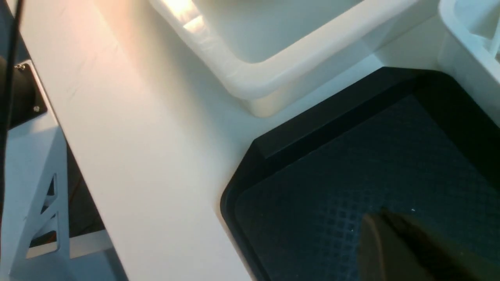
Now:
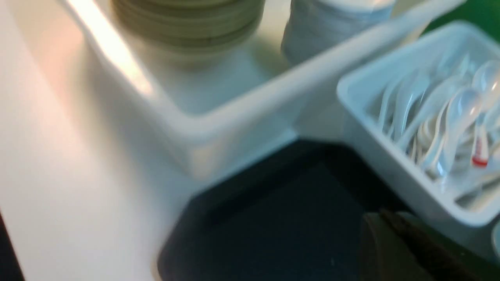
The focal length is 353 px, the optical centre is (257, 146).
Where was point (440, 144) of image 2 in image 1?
out of view
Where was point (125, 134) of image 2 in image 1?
[185, 73]
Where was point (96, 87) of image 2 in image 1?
[153, 20]
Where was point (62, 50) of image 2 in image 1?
out of view
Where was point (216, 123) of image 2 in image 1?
[278, 73]
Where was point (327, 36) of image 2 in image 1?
out of view
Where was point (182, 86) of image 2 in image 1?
[243, 12]
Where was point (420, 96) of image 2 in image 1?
out of view
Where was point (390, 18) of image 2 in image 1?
out of view
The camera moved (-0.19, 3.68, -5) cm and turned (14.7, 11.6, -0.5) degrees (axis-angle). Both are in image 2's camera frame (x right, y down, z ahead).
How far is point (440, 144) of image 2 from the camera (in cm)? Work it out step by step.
In image 1: out of view, so can't triangulate
Depth ≈ 46.0 cm
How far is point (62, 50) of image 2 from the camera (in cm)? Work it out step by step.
In image 1: out of view, so can't triangulate
Depth ≈ 54.2 cm
